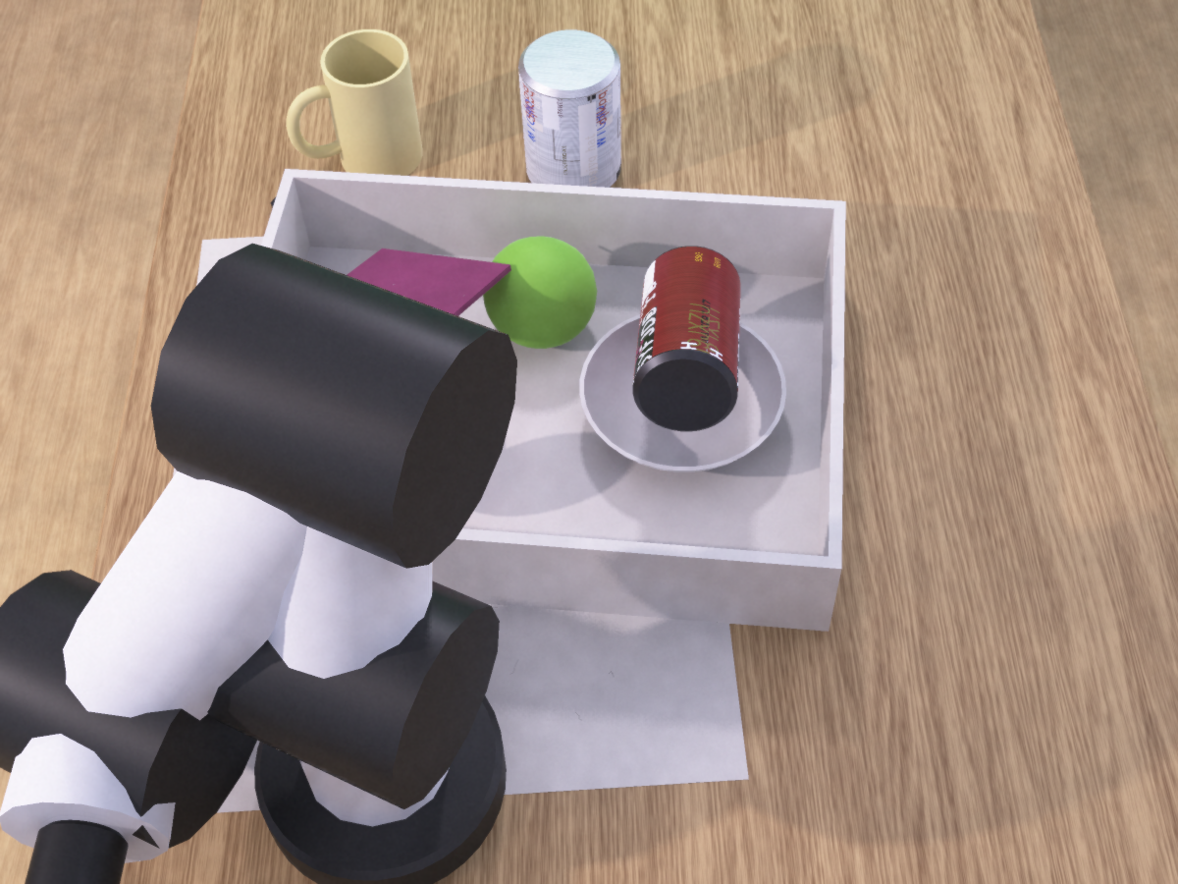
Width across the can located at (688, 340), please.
6.4 centimetres
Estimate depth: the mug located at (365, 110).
114.1 centimetres
